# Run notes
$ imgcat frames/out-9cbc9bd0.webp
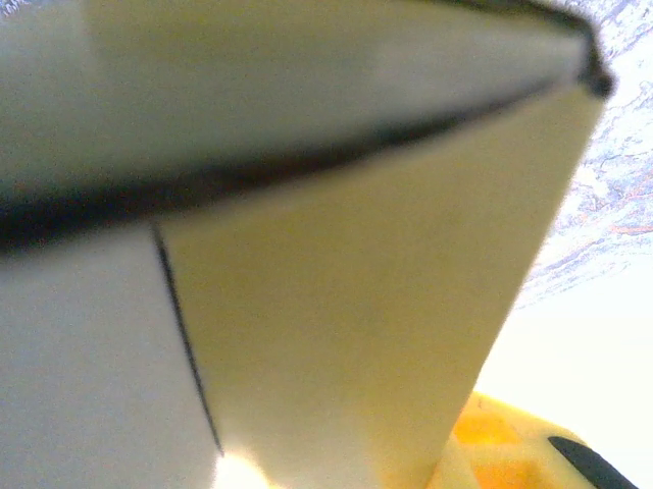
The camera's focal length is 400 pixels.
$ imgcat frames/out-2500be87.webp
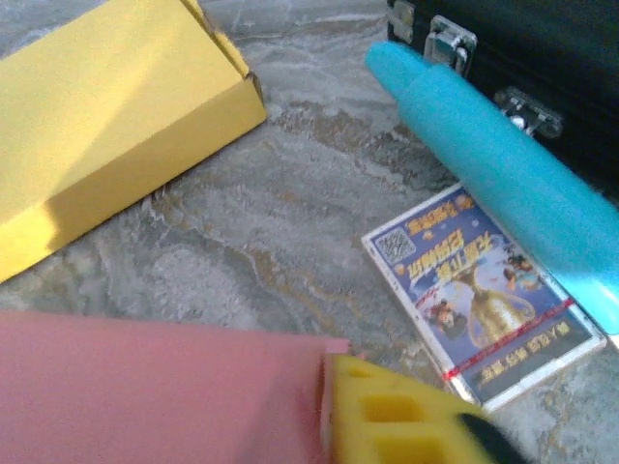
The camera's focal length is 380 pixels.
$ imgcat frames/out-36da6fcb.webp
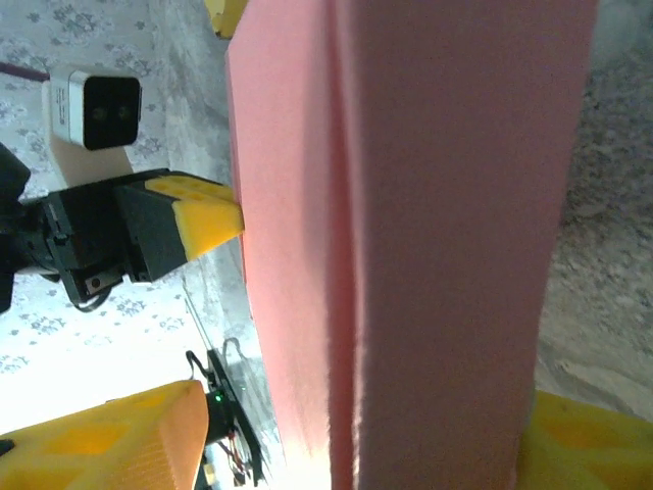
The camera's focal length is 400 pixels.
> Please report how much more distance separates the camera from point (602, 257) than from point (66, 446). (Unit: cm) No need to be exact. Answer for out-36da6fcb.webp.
Around 2 cm.
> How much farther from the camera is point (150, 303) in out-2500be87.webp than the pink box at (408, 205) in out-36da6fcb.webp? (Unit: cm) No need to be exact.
15 cm.
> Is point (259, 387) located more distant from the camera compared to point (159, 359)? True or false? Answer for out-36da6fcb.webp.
False.
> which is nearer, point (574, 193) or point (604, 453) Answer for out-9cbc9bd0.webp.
Point (574, 193).
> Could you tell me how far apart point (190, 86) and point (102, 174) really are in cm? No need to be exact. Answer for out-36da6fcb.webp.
Around 21 cm.
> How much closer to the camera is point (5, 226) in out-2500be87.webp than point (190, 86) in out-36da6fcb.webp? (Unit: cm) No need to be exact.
22 cm.
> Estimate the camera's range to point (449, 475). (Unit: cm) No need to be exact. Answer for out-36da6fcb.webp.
Around 6 cm.
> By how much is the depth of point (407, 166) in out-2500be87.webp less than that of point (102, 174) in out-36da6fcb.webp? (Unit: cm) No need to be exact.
4 cm.
